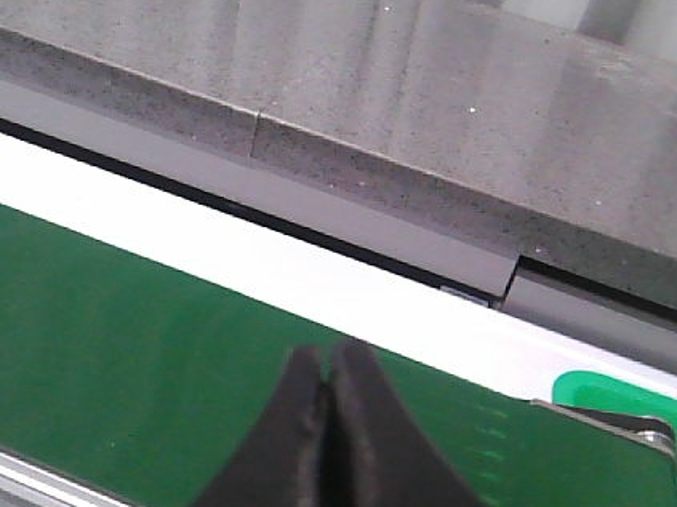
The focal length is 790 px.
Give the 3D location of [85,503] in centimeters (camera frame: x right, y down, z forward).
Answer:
(-10.0, 9.8, 32.1)

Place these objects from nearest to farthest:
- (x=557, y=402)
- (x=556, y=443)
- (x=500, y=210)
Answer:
(x=556, y=443) < (x=557, y=402) < (x=500, y=210)

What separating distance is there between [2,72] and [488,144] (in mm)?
403

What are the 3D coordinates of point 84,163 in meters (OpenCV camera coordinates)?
(-0.209, -0.074, 0.642)

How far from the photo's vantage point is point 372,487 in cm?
7.9

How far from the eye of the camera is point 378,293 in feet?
1.98

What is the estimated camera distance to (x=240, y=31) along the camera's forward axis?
2.433 ft

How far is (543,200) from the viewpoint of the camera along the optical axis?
23.09 inches

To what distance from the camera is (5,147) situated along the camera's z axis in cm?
63.0

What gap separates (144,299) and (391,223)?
0.25 metres

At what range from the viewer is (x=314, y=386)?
9.8 cm

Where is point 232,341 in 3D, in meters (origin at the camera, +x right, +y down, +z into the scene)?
(-0.054, 0.045, 0.409)

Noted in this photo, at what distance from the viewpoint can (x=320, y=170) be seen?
1.971 feet

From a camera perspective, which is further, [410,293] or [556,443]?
[410,293]

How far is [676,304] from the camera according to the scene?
0.58m

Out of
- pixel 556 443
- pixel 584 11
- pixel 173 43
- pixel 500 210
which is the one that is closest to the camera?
pixel 556 443

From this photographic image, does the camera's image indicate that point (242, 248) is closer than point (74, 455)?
No

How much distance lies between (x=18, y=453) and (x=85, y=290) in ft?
0.36

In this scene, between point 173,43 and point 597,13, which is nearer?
point 173,43

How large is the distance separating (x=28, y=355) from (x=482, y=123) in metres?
0.45

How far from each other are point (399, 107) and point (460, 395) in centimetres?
32.7

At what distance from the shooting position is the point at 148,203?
24.39 inches

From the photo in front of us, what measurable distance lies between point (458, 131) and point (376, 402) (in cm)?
59.0
